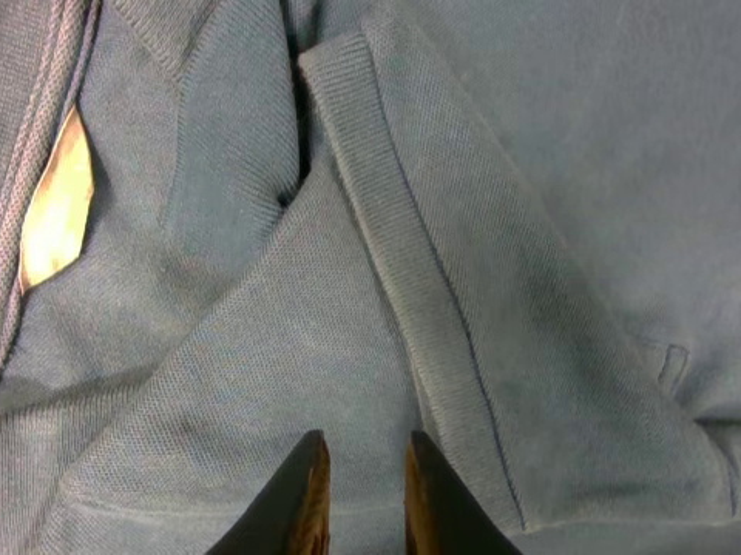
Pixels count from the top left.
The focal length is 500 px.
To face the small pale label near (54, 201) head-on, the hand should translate 8.4 centimeters to the left and 3.2 centimeters up.
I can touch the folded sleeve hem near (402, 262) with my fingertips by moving 1.0 centimeters to the right, 1.1 centimeters up and 6.5 centimeters forward.
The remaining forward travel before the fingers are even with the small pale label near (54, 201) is 5.8 centimeters.
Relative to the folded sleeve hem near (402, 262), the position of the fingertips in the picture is lower.
